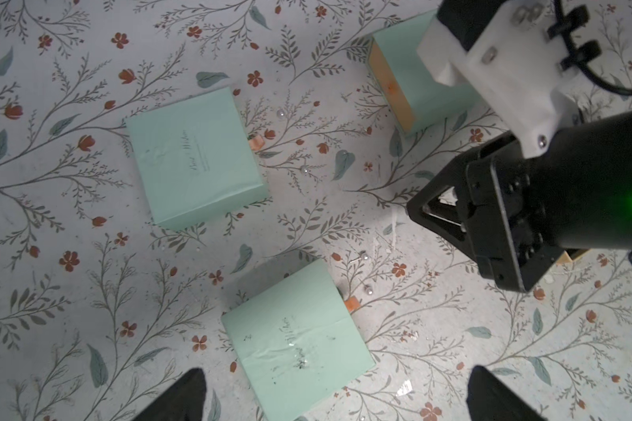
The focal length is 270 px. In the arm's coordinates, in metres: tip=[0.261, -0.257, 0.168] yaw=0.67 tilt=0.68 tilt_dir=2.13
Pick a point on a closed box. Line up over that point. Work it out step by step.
Closed box: pixel (296, 347)
Spot straight below the gripper: (321, 331)
Offset right in the image ≈ -0.019 m
Offset up in the image ≈ -0.010 m
Image right, in the arm's axes = (cos(yaw), sin(yaw)) = (cos(0.67), sin(0.67)) = (0.784, 0.621)
Image up, in the arm's axes = (-sin(yaw), cos(yaw)) = (-0.621, 0.784)
Move = offset right · image right + offset up · image up = -0.019 · (0.784, 0.621) + (-0.010) · (-0.621, 0.784) = (-0.009, -0.020) m
Target = tip + move = (0.261, -0.257) + (-0.009, -0.020) = (0.252, -0.277) m
Length of the move = √((-0.009)² + (-0.020)²) = 0.022 m
Already lined up (within 0.02 m)? 0.022 ≥ 0.02, so no
